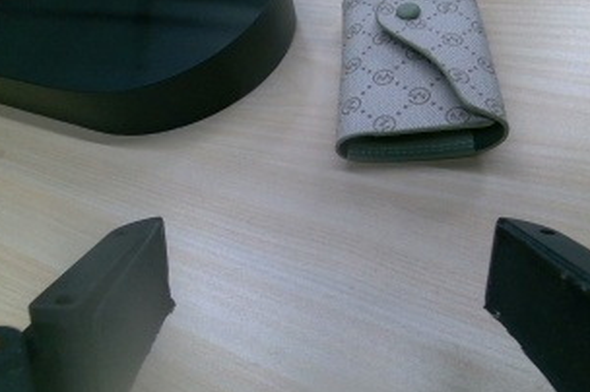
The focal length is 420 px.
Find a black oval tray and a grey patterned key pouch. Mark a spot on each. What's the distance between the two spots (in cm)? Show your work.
Black oval tray: pixel (123, 57), depth ~ 25.7 cm
Grey patterned key pouch: pixel (420, 99), depth ~ 16.5 cm
Offset in the image plane ~ 16.1 cm
Depth offset = 25.7 - 16.5 = 9.2 cm
Straight-line distance = sqrt(offset in the image plane**2 + depth offset**2) = sqrt(16.1**2 + 9.2**2) = 18.5 cm
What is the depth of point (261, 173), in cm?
18.8
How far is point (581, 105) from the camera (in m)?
0.174
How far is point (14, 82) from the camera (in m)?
0.220
